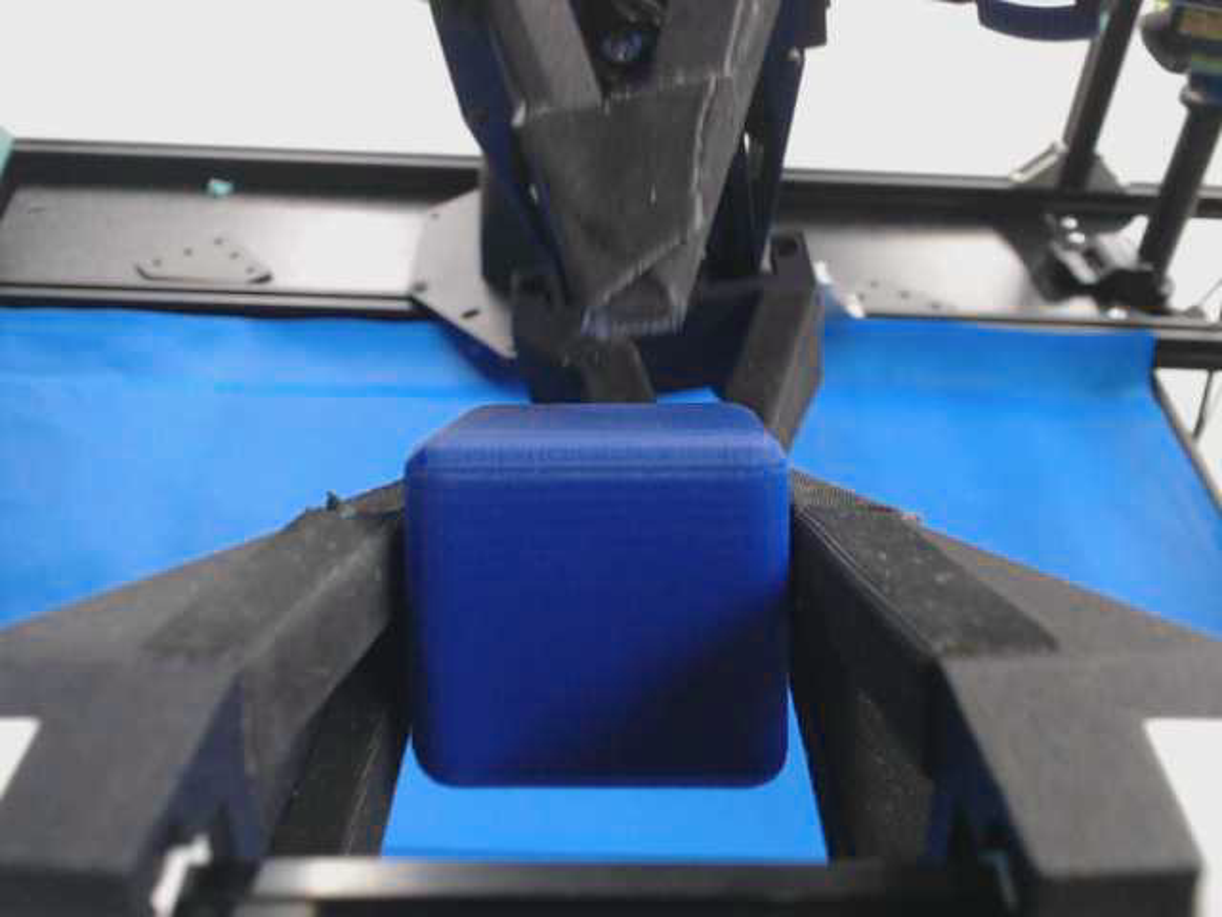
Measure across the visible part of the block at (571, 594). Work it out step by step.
Physical size ≈ 4.6 cm
Edge pixels: (406, 596), (787, 593)
Size in pixels = √((787 − 406)² + (596 − 593)²) = 381 px
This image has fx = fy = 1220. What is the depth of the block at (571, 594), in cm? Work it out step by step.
Distance from the camera = focal length × physical size / size in pixels = 1220 × 4.6 / 381 = 14.7 cm
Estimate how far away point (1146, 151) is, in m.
0.833
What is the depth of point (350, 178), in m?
0.793
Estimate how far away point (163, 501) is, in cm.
56.2
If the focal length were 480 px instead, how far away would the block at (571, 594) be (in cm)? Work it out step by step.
Distance from the camera = focal length × physical size / size in pixels = 480 × 4.6 / 381 = 5.8 cm
